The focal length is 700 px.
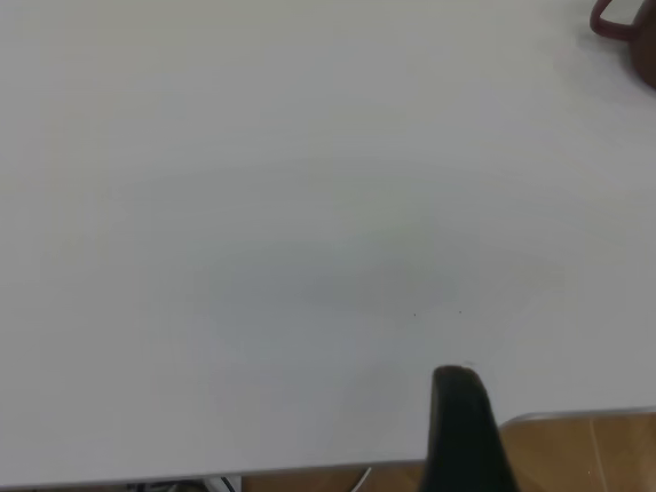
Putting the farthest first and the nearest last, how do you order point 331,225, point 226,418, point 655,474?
point 655,474 → point 331,225 → point 226,418

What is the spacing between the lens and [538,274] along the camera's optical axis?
489 millimetres

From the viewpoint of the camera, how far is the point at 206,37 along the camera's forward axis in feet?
1.916

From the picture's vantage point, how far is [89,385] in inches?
18.28

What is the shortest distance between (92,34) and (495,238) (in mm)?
366

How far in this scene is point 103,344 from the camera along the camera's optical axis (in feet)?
1.559

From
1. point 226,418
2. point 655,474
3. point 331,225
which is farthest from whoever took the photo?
point 655,474

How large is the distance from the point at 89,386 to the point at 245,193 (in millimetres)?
171

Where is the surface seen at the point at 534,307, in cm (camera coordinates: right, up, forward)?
(14.1, -4.2, 47.8)

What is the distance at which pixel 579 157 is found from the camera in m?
0.527

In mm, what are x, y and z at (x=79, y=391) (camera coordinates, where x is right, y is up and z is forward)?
(-162, -95, 463)

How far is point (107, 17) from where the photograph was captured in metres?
0.595

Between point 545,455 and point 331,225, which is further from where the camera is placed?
point 545,455

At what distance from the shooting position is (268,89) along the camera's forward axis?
0.560m

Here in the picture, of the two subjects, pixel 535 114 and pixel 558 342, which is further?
pixel 535 114

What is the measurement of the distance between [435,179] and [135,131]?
23.3 centimetres

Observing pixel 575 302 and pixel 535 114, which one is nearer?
pixel 575 302

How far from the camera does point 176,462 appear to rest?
0.442m

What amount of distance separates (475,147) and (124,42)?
297 millimetres

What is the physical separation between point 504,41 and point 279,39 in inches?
7.21

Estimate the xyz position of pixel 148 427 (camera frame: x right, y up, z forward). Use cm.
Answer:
(-11.5, -11.6, 45.2)

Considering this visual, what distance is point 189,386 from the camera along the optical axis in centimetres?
46.2

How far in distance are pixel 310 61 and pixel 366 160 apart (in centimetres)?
10.4
